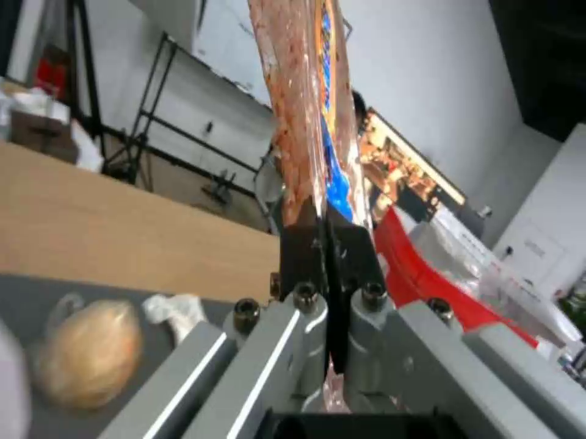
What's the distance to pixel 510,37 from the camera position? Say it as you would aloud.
four hundred four centimetres
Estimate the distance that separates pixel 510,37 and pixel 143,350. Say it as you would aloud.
five hundred twenty-three centimetres
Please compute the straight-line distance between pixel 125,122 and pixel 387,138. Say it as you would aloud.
two hundred seventeen centimetres
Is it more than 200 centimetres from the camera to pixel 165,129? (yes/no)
yes
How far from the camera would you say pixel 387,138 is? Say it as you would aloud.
one hundred forty-nine centimetres
